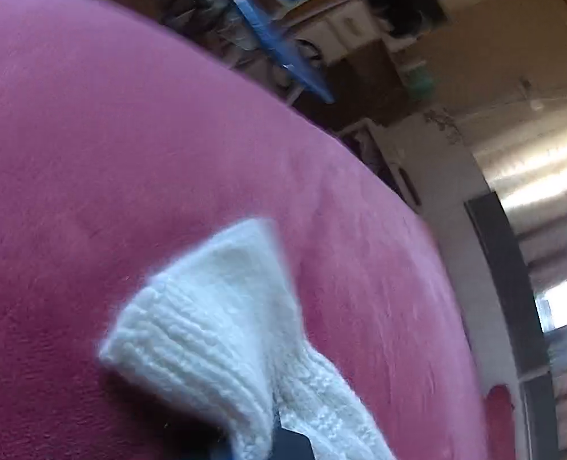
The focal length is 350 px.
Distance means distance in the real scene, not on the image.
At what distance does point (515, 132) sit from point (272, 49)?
1.411m

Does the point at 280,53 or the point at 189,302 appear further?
the point at 280,53

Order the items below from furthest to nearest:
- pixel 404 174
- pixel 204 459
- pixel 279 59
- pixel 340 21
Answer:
pixel 404 174 → pixel 340 21 → pixel 279 59 → pixel 204 459

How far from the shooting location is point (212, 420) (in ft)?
0.263

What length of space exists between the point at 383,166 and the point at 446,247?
0.461m

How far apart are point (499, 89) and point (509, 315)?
1.111m

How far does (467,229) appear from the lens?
1.453 metres

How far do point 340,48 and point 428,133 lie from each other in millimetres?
629

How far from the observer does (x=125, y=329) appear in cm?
7.8

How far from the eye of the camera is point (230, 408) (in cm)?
8.1

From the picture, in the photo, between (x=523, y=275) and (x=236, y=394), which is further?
(x=523, y=275)

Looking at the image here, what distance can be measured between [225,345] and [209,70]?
0.191 metres

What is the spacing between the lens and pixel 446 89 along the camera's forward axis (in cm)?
154.6

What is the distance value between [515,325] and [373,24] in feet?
4.545

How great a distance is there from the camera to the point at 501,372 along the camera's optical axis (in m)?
1.308

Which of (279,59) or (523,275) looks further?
(523,275)

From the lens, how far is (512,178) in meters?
1.401

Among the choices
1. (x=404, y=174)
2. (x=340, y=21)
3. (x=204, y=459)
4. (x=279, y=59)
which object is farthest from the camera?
(x=404, y=174)

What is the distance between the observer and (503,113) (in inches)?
56.59

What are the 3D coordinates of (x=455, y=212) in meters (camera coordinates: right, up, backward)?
(0.790, 0.115, -1.481)

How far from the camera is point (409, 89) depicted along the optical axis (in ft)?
5.107

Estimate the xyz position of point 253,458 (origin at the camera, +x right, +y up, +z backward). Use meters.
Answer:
(-0.007, -0.059, -0.076)

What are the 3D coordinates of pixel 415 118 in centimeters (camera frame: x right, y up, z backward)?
(64.5, 56.8, -157.8)
